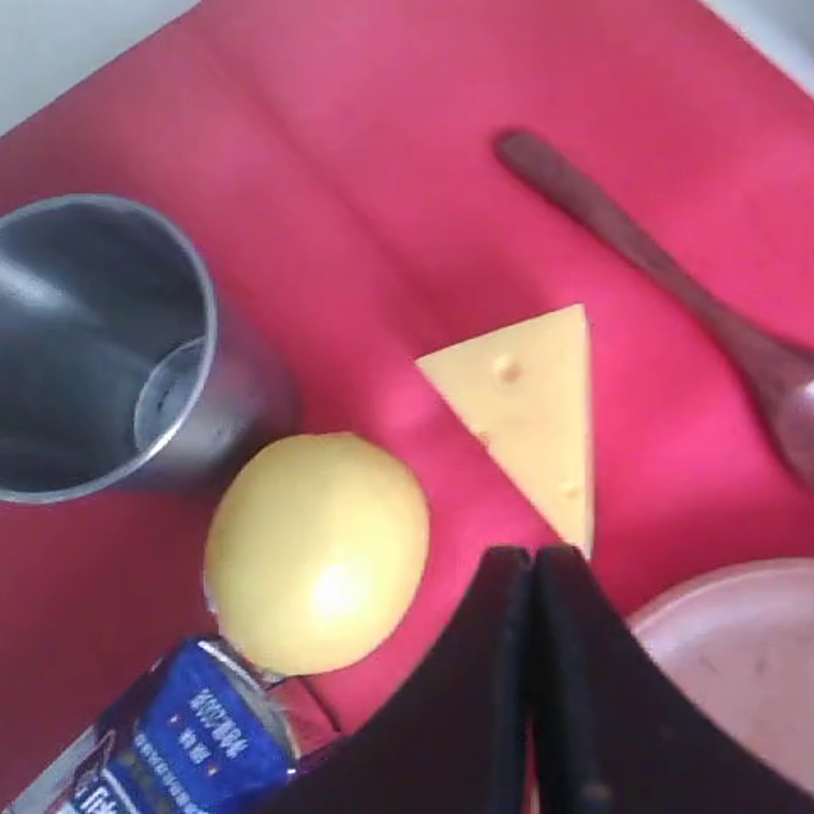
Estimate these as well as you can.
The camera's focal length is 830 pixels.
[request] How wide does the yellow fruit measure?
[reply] approximately 2 inches
